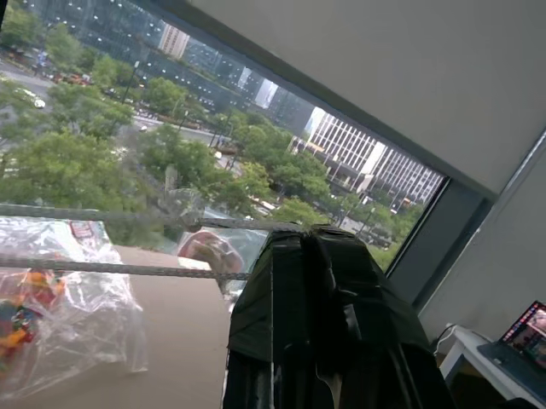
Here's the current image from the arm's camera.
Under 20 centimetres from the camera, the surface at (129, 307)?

No.

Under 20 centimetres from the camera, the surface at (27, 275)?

No.

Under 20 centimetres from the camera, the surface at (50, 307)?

No.

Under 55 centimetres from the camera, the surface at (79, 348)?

Yes.

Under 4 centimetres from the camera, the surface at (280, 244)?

No.

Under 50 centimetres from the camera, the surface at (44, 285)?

Yes.

